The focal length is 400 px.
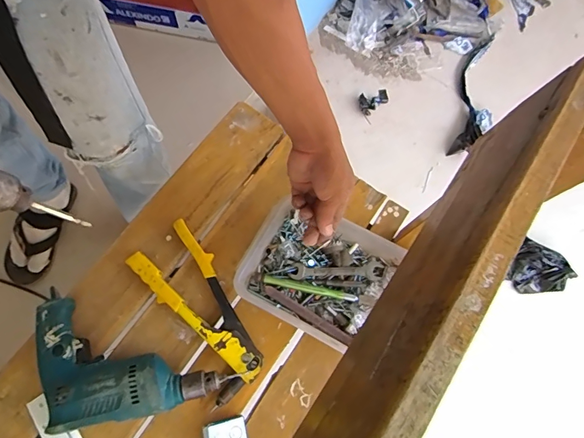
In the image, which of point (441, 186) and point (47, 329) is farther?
point (441, 186)

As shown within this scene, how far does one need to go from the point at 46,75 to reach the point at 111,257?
262 millimetres

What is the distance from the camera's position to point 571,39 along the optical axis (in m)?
1.296

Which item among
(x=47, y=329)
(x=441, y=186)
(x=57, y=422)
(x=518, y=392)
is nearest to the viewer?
(x=57, y=422)

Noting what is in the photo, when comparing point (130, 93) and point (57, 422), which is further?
point (130, 93)

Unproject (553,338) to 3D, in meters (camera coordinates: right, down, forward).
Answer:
(0.805, 0.368, 1.237)

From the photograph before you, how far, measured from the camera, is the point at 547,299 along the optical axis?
124.8 cm

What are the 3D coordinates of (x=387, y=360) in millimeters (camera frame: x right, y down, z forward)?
(63, 93, 264)

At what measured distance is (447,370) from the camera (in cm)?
22.0

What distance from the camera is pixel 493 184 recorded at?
0.297 meters

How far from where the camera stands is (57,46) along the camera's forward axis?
437 millimetres

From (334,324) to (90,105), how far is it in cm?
43.9

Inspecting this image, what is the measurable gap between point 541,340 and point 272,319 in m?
1.075

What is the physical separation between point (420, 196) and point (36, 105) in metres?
0.936

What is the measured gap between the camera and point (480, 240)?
0.830 ft

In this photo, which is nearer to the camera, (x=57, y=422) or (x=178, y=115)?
(x=57, y=422)

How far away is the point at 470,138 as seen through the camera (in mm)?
1136

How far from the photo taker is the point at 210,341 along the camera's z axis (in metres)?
0.548

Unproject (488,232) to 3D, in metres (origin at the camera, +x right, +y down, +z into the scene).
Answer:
(0.122, 0.009, 0.250)

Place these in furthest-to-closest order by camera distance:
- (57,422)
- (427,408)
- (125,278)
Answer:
(125,278)
(57,422)
(427,408)

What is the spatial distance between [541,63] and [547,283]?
0.705 meters

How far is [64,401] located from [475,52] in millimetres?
1367

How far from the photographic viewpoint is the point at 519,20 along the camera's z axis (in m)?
1.314
